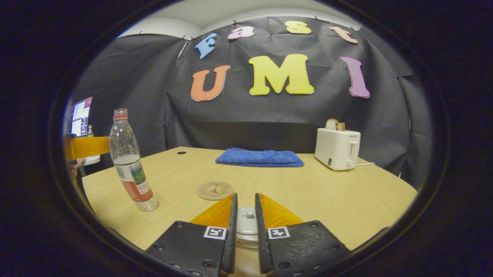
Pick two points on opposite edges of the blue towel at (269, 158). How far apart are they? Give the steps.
True size ≈ 33.7 cm
Edges: (220, 156), (301, 160)
Size in pixels = √((301 - 220)² + (160 - 156)²) = 81 px
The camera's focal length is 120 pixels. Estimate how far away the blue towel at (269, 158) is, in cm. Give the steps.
Depth = focal length · true size / size in pixels = 120 · 33.7 / 81 = 49.9 cm
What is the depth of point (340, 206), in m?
0.171
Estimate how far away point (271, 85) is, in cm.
58.5
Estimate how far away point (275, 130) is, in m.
0.602
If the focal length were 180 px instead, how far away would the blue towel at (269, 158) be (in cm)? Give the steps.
Depth = focal length · true size / size in pixels = 180 · 33.7 / 81 = 74.9 cm
